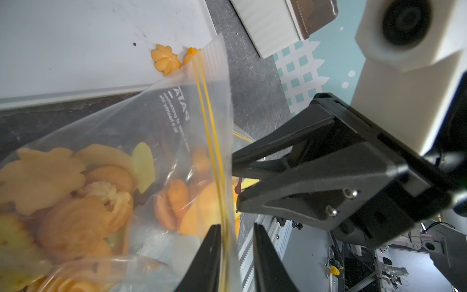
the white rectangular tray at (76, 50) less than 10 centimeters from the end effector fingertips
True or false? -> false
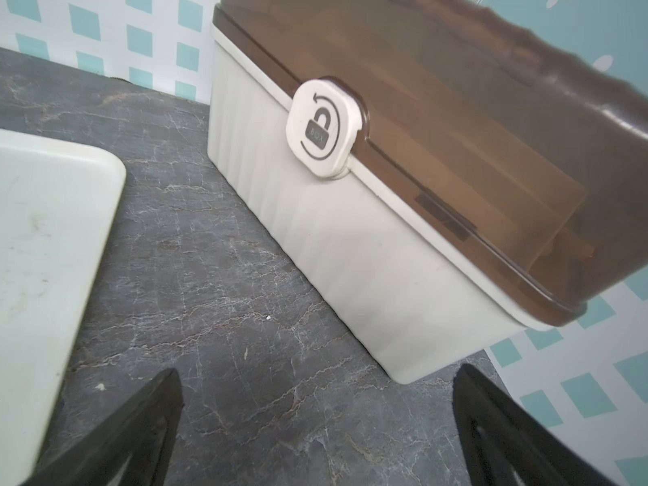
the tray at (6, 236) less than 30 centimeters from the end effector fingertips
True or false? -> true
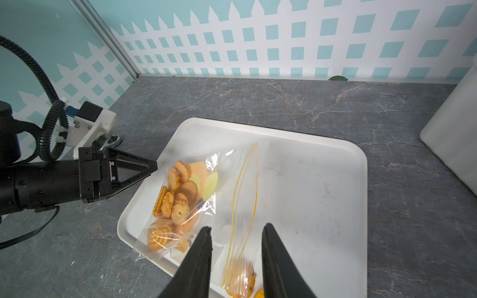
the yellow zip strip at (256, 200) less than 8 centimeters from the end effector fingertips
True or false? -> false
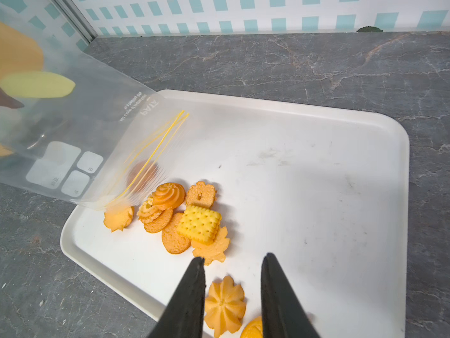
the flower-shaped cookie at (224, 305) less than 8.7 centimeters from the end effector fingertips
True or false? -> false
